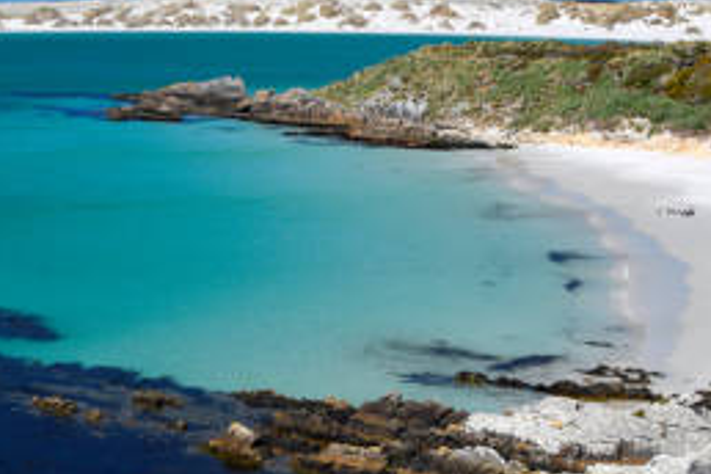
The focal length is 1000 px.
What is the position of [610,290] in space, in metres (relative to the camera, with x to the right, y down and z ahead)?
(9.71, 2.07, 37.80)

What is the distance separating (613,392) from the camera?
2766 cm

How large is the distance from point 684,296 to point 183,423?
19.3 meters

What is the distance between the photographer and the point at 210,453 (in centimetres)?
2551

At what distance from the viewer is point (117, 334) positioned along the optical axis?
35.3 meters

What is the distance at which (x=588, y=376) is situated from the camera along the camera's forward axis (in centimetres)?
2909

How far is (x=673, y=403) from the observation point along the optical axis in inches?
1010

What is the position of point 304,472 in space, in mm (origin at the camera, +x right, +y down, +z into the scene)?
(-1269, 5876, 24490)

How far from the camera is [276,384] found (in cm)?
2995

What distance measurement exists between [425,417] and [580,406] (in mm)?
4167

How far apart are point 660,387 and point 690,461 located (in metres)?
6.20

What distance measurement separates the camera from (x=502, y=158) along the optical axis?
7165cm

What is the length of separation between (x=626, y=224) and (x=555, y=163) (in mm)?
20269

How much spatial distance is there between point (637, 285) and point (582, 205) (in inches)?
643

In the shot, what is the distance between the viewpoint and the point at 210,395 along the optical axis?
2938 centimetres

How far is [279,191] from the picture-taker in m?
60.8

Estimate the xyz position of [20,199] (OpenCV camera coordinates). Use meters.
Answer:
(-19.57, -2.02, 60.12)
